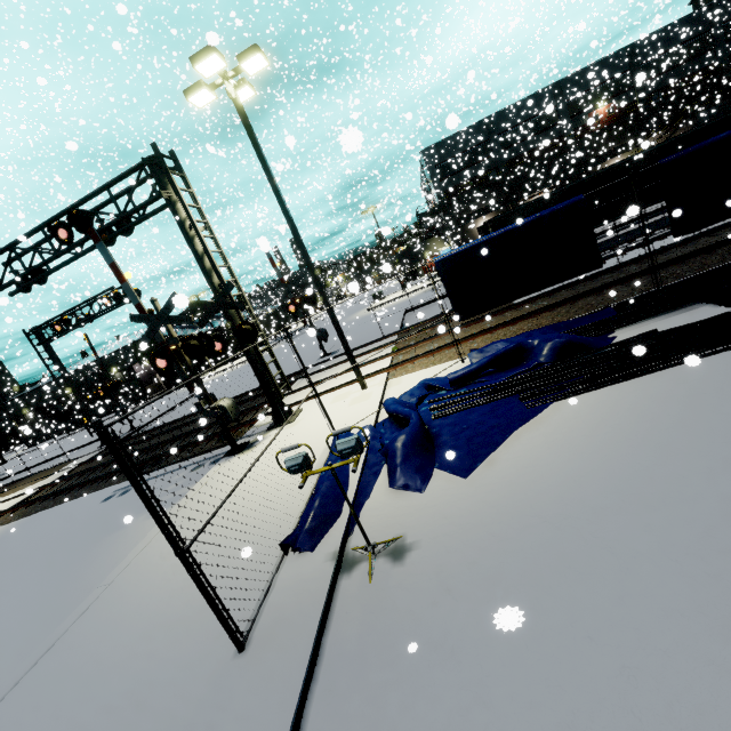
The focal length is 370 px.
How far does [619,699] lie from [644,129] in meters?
58.3

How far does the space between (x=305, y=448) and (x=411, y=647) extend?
6.23 metres

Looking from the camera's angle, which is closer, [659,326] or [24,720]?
[24,720]

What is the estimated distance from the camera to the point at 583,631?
123 inches

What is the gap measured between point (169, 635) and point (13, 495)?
984 inches

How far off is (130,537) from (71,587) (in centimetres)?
145

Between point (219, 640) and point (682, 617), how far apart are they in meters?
4.81

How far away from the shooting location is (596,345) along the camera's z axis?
7.83 metres

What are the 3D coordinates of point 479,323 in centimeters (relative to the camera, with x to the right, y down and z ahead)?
(440, -161, 1414)

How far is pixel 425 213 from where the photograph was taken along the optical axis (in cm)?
4541

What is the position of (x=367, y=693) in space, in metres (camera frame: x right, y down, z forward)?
(0.02, 3.02, 3.37)

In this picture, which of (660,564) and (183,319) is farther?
(183,319)

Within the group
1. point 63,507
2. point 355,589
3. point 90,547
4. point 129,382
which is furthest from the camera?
point 129,382

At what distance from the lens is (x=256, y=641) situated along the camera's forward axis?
168 inches

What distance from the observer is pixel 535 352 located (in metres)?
8.56

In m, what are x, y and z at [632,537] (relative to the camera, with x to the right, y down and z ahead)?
(2.72, 1.75, 3.73)

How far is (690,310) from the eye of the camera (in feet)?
26.5

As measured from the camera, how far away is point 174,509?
900 centimetres

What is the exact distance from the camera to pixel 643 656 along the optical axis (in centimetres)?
281

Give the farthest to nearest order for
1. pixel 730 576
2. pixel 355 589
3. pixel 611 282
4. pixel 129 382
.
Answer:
pixel 129 382
pixel 611 282
pixel 355 589
pixel 730 576

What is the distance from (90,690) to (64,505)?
14177 mm

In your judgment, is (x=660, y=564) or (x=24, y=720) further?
(x=24, y=720)

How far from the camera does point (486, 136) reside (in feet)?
147
